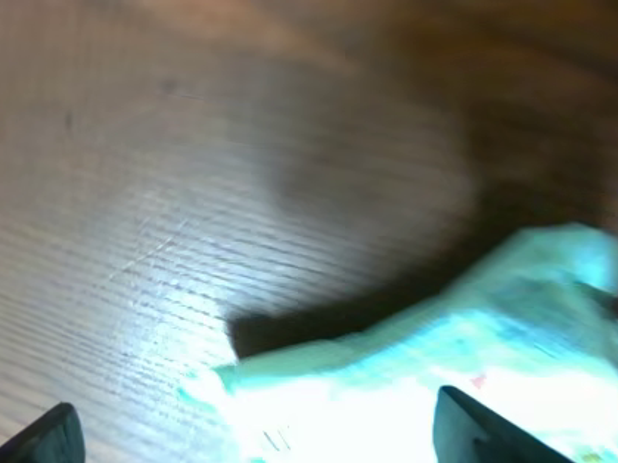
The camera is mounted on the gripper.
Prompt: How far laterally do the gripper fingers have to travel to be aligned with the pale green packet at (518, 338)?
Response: right: 7.1cm

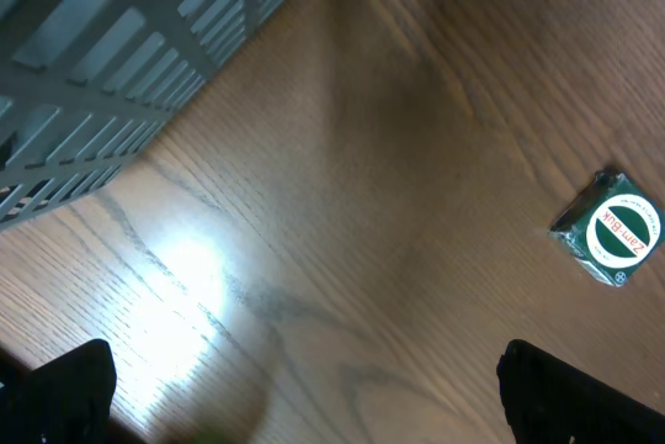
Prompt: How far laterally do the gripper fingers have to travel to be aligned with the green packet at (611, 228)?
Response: right: 23.5cm

